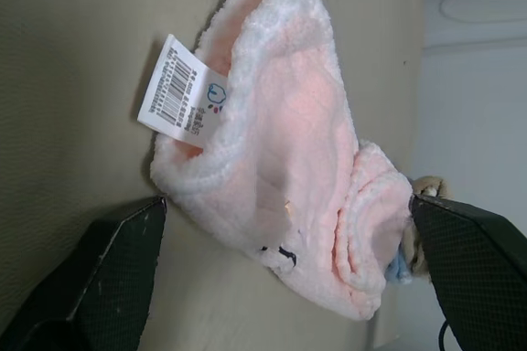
Q: How far back from the lens is the barcode label?
A: 9.5 cm
Q: Ignore everything else; how wide is the barcode label?
A: 2.1 cm
